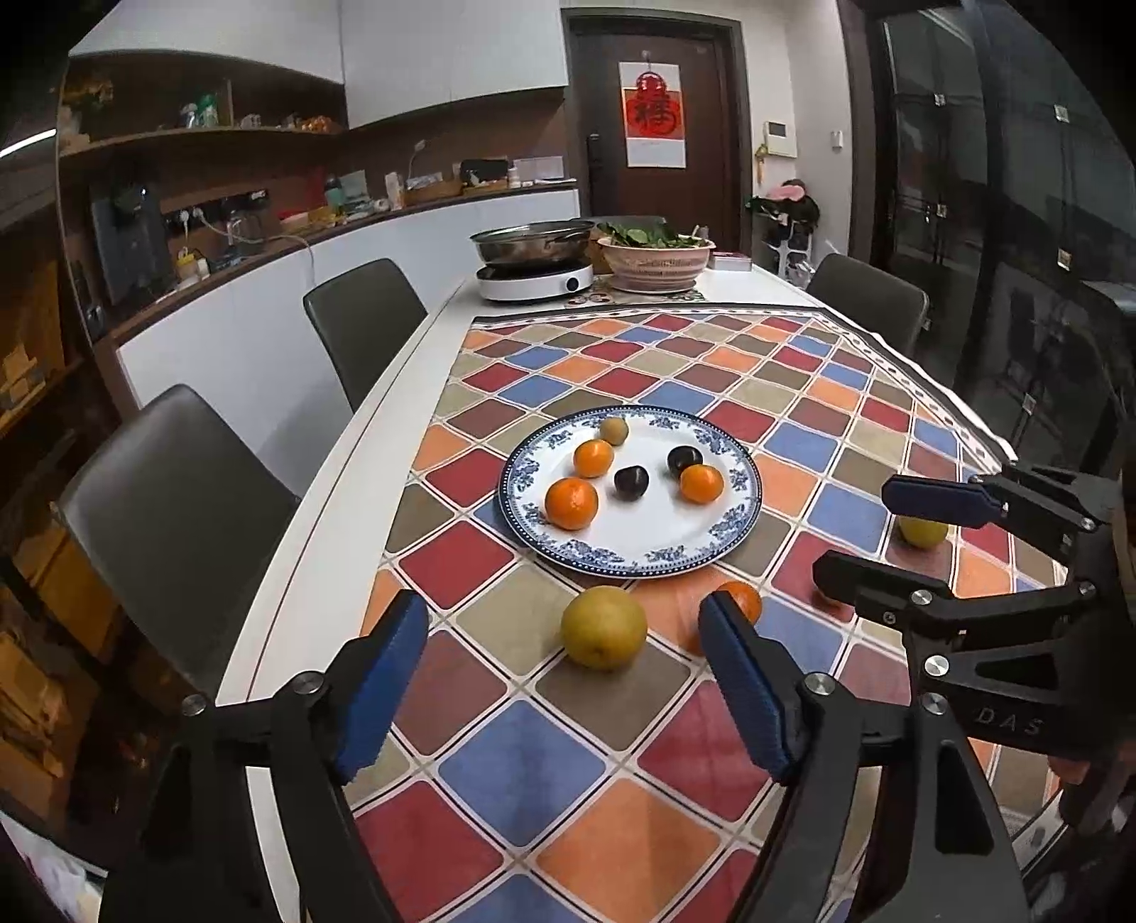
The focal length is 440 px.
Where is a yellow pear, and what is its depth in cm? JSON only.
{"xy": [604, 627], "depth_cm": 21.9}
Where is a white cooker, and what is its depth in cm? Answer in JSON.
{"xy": [534, 265], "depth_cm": 79.7}
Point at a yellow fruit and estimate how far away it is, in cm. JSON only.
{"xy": [921, 531], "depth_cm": 25.8}
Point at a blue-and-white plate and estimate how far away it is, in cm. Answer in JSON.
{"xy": [711, 547], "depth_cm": 29.2}
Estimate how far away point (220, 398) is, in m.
0.75
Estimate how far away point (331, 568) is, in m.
0.32
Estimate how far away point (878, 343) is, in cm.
61.3
